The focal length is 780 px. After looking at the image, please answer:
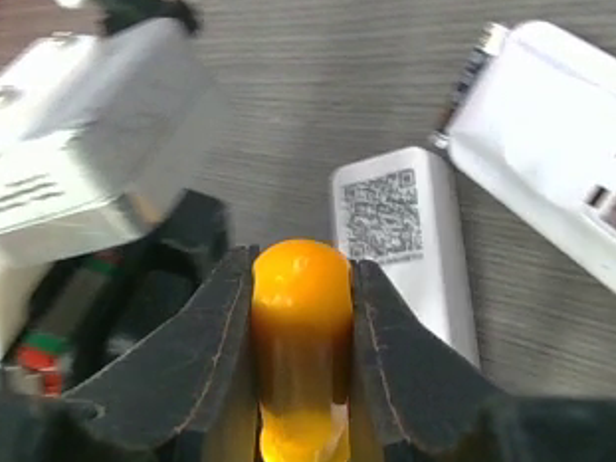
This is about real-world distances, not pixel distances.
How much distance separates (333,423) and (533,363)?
0.358 feet

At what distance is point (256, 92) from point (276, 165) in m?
0.037

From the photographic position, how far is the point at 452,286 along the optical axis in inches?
8.85

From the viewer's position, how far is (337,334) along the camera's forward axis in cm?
11.4

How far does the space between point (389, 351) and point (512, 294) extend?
5.40 inches

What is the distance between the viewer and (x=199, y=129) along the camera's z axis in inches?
5.71

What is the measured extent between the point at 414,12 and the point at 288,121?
6.8cm

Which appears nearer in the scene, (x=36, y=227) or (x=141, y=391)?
(x=141, y=391)

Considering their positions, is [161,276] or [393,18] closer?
[161,276]

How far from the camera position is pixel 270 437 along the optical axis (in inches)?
5.07

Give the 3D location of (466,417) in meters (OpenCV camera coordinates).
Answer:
(0.016, 0.018, 0.077)

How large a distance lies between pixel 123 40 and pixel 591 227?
11.8 centimetres

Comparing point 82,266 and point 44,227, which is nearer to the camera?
point 44,227

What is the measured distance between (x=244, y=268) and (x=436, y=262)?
0.099 metres

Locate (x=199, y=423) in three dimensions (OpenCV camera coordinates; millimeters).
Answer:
(-10, 18, 73)

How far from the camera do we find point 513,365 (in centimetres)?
22.2

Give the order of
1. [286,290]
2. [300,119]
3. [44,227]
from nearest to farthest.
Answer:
[286,290] < [44,227] < [300,119]

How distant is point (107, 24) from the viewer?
0.161m

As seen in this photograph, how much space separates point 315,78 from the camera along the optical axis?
297mm

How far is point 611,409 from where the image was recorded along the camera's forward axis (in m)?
0.035

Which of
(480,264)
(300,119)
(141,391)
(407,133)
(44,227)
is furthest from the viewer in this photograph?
(300,119)

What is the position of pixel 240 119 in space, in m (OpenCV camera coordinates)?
(-0.028, -0.047, 0.327)

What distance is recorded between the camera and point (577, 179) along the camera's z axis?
0.192 m
